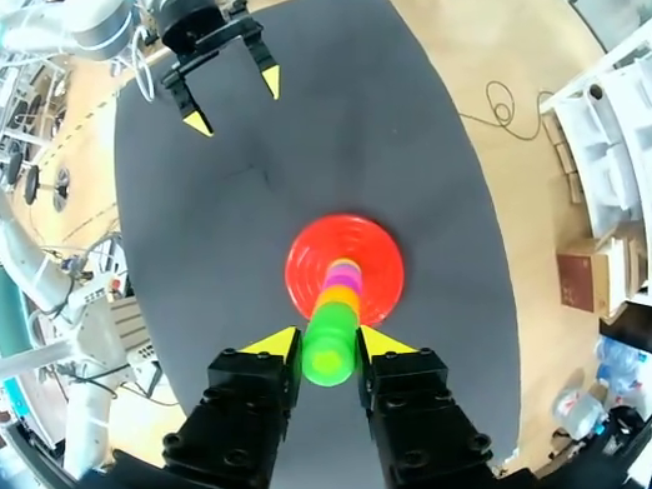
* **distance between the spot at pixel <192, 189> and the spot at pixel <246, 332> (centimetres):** 25.8
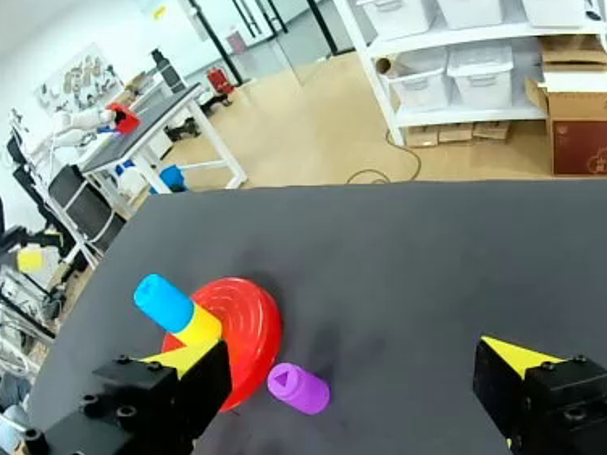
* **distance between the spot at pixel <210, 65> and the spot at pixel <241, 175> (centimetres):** 284.4
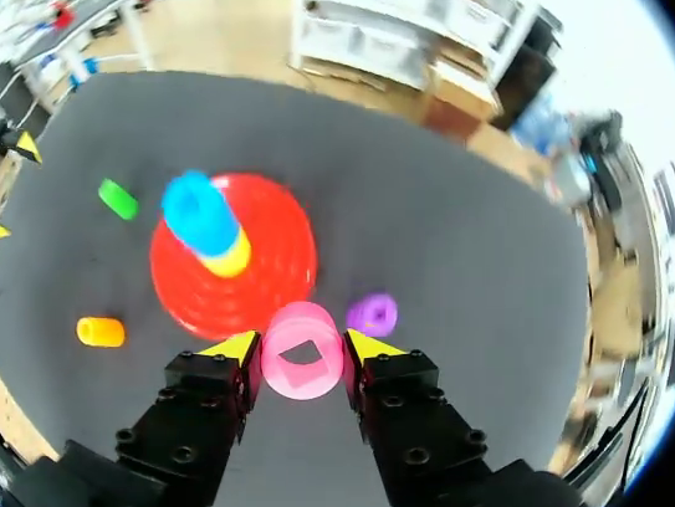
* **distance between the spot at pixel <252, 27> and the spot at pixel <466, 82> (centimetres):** 175.2
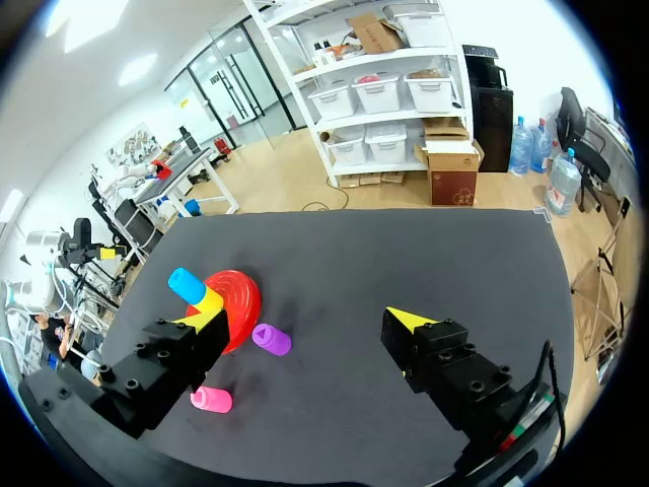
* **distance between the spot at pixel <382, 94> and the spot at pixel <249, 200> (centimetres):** 173.4
